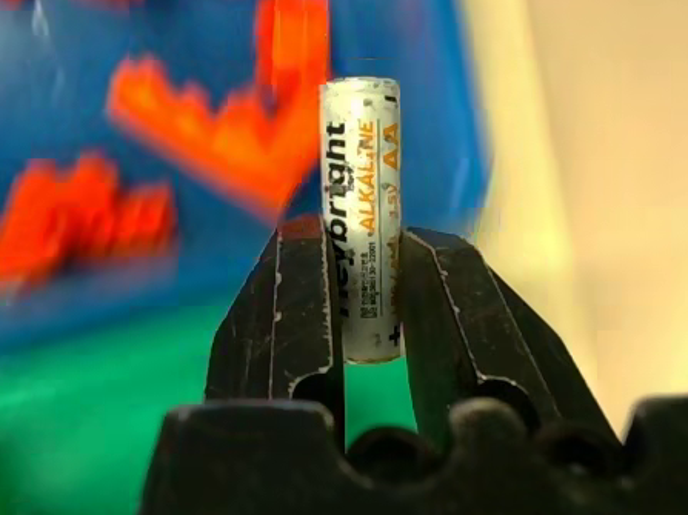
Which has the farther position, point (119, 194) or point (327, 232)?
point (119, 194)

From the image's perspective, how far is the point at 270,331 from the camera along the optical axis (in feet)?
0.223

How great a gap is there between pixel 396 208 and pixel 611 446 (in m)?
0.049

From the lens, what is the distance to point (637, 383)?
0.886 feet

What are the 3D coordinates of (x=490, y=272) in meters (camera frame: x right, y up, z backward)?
(0.019, -0.002, -0.081)

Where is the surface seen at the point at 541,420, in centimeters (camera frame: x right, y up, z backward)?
(2.0, -1.7, -6.5)

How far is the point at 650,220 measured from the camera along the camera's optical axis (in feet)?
0.864

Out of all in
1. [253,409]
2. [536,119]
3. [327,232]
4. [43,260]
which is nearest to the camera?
[253,409]

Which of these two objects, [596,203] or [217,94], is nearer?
[217,94]

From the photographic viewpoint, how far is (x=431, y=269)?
8.5 cm

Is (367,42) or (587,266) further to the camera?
(587,266)

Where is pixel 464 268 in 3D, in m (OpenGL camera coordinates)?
(0.016, -0.001, -0.082)

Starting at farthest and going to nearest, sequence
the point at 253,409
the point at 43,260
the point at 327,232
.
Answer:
1. the point at 43,260
2. the point at 327,232
3. the point at 253,409

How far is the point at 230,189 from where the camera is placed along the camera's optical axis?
0.663ft

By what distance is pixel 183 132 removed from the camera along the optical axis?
7.02 inches

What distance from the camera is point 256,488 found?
0.054 meters

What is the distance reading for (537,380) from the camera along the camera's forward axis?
0.066 meters

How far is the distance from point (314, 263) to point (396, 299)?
0.079 feet

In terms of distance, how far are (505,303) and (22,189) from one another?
16.0 cm

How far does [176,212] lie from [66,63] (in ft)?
0.193

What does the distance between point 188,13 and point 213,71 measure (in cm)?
2.1

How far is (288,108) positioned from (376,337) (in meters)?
0.112

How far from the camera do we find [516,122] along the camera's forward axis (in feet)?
0.783
